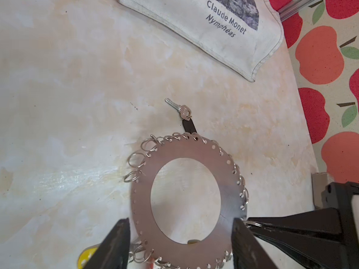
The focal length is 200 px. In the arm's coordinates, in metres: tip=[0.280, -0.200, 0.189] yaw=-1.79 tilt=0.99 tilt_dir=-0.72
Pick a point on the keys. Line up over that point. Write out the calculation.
Keys: at (182, 112)
Where the gripper would land: (83, 208)
Error right in the picture: about 0.136 m
Error up in the picture: about 0.135 m
Picture right, in the arm's axes = (cos(yaw), sin(yaw)) = (cos(-1.79), sin(-1.79)) = (-0.217, -0.976)
Picture up, in the arm's axes = (-sin(yaw), cos(yaw)) = (0.976, -0.217)
Move = error right * picture right + error up * picture up = 0.136 * (-0.217, -0.976) + 0.135 * (0.976, -0.217) = (0.102, -0.162) m
Goal = tip + move = (0.280, -0.200) + (0.102, -0.162) = (0.382, -0.362) m
Length of the move = sqrt(0.102^2 + (-0.162)^2) = 0.191 m
Lined up to begin with (within 0.02 m)? 0.191 >= 0.02, so no
